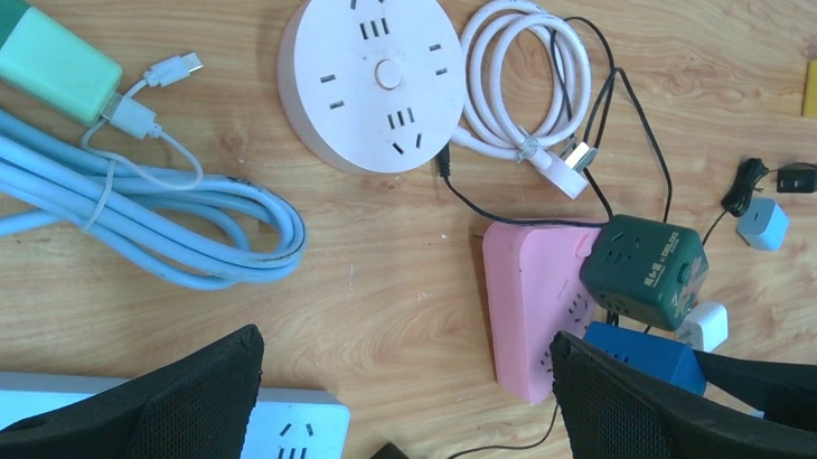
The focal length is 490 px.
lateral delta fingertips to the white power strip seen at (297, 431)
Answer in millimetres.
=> left 58 millimetres
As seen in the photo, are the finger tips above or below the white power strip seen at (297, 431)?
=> above
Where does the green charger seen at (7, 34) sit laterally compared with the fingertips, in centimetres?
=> left 13.7 centimetres
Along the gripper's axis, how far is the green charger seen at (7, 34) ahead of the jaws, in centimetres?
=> roughly 8.3 centimetres
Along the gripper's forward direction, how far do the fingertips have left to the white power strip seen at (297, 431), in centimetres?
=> roughly 1.8 centimetres
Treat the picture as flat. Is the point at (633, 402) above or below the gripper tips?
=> below
